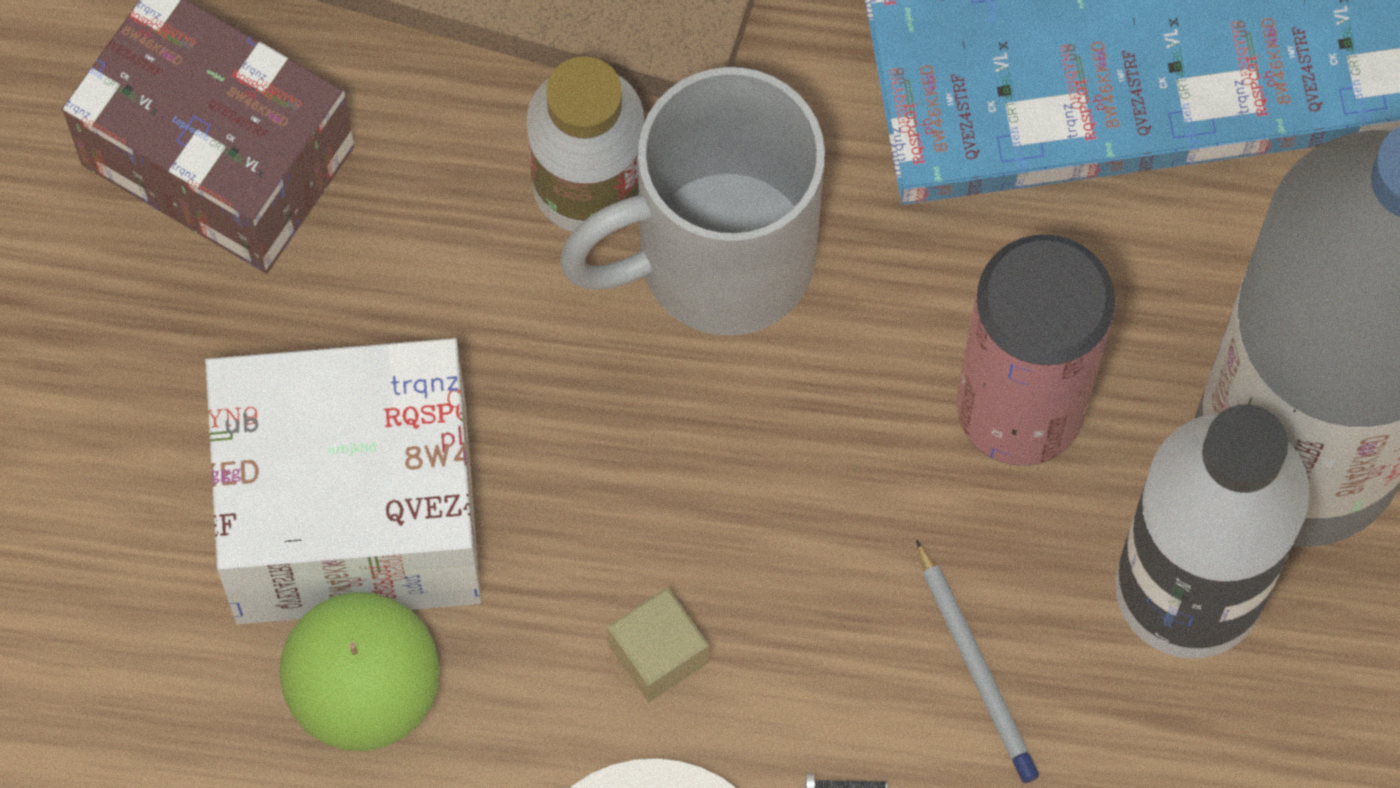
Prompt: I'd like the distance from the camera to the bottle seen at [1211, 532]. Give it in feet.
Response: about 5.4 feet

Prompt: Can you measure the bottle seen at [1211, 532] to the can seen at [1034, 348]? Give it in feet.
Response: about 0.3 feet

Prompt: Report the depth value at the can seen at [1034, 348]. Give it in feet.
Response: about 5.5 feet

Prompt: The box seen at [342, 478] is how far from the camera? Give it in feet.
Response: about 5.6 feet

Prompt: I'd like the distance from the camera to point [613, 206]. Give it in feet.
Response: about 5.7 feet

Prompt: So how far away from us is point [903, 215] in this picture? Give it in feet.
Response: about 6.0 feet

